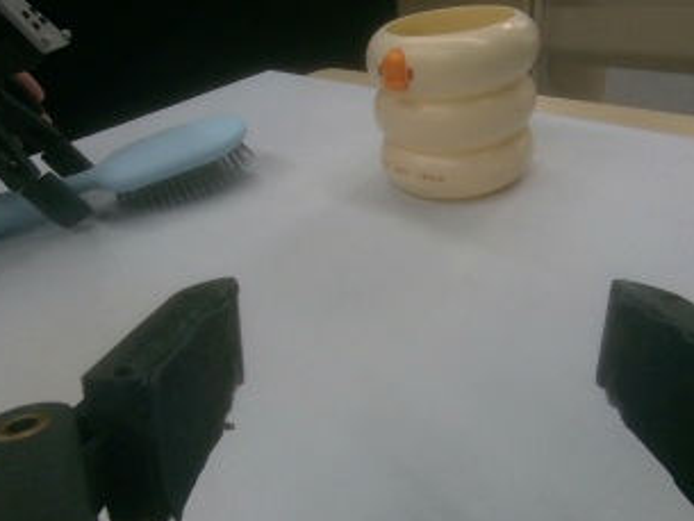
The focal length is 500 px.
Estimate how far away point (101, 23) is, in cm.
70.4
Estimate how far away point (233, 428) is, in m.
0.194
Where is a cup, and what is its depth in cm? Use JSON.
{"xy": [453, 55], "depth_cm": 26.5}
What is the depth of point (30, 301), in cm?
29.1
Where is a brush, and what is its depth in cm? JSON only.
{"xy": [171, 164], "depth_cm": 34.2}
